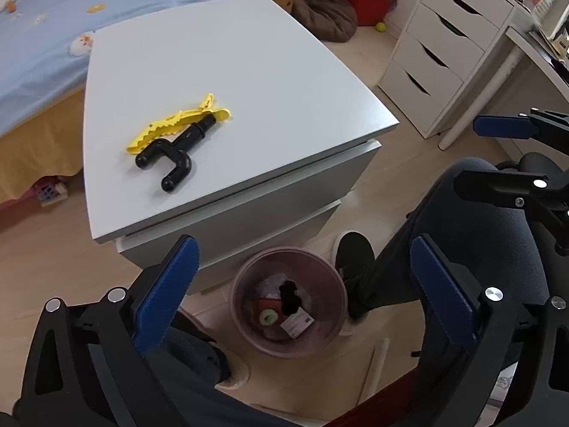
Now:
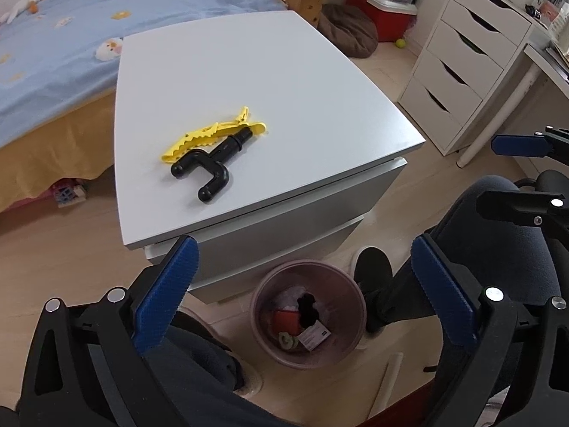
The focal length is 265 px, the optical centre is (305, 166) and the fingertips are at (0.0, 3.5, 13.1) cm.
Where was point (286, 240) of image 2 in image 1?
[260, 227]
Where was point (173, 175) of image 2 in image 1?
[138, 166]
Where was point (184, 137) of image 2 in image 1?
[148, 127]
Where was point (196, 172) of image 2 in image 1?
[160, 162]
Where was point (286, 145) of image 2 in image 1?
[251, 130]
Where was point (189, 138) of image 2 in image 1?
[153, 128]
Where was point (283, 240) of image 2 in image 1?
[258, 227]
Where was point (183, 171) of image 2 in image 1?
[147, 161]
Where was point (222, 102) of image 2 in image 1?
[190, 88]
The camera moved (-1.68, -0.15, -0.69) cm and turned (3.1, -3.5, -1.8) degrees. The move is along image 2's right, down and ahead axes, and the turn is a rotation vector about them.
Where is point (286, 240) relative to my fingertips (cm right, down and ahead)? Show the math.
In image 1: (260, 227)
Lens distortion: too large to triangulate
Depth ≈ 35.9 cm
Right of the camera ≈ -2.6 cm
Down from the camera ≈ 10.2 cm
From the fingertips = (right, down, depth) - fingertips = (-2.6, 10.2, 35.9) - (0.0, 3.5, 13.1) = (-2.6, 6.7, 22.8) cm
Would the fingertips close on that exact spot? no
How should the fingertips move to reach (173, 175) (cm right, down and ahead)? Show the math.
In image 1: (138, 166)
Lens distortion: too large to triangulate
Depth ≈ 21.3 cm
Right of the camera ≈ -11.7 cm
Down from the camera ≈ 0.8 cm
From the fingertips = (right, down, depth) - fingertips = (-11.7, 0.8, 21.3) - (0.0, 3.5, 13.1) = (-11.7, -2.7, 8.2) cm
Would the fingertips close on that exact spot? no
